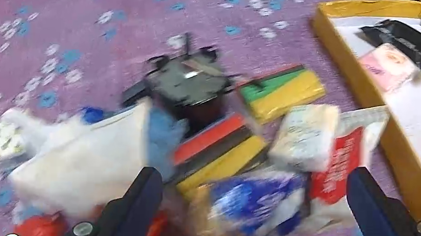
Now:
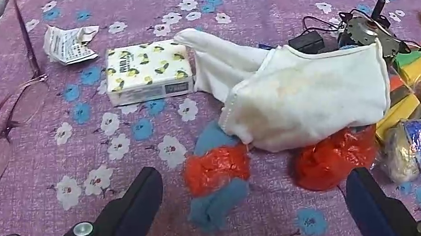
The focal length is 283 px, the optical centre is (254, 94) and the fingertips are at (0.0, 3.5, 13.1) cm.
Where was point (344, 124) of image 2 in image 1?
[92, 204]
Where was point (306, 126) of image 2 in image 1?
[64, 207]
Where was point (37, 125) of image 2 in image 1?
out of view
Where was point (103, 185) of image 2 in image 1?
out of view
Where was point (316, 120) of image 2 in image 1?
[71, 202]
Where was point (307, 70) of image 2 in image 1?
[67, 150]
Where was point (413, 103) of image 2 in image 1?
[254, 148]
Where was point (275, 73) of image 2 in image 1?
[45, 155]
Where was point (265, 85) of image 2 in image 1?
[30, 170]
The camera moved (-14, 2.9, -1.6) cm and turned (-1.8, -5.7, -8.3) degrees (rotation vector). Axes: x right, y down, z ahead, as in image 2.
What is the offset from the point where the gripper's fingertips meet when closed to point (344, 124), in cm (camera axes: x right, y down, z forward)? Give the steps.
Match in image 1: (92, 204)
Lens distortion: too large to triangulate
Estimated depth: about 16.2 cm
Right of the camera: about 5.3 cm
Down from the camera: about 1.8 cm
From the fingertips = (right, down, depth) - fingertips = (5.3, 1.8, 16.2) - (0.0, 3.5, 13.1) = (5.3, -1.7, 3.1) cm
Between the fingers? no
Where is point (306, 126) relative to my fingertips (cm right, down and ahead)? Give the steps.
Match in image 1: (64, 207)
Lens distortion: too large to triangulate
Estimated depth: about 16.2 cm
Right of the camera = (x - centre x) * depth / focal length = (306 - 254) * 16.2 / 283 = 3.0 cm
Down from the camera = (y - centre y) * depth / focal length = (126 - 94) * 16.2 / 283 = 1.8 cm
From the fingertips = (right, down, depth) - fingertips = (3.0, 1.8, 16.2) - (0.0, 3.5, 13.1) = (3.0, -1.7, 3.1) cm
Between the fingers? no
